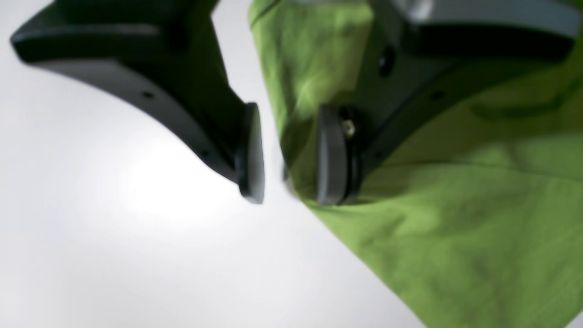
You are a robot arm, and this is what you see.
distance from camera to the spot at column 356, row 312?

around 112 millimeters

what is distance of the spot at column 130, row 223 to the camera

around 135 millimeters

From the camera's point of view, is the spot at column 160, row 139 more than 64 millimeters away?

yes

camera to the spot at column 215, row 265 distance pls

around 125 millimeters

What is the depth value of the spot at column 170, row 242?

around 130 millimeters

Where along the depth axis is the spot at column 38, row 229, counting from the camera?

around 148 millimeters

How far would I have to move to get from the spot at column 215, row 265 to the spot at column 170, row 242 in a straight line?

around 28 millimeters

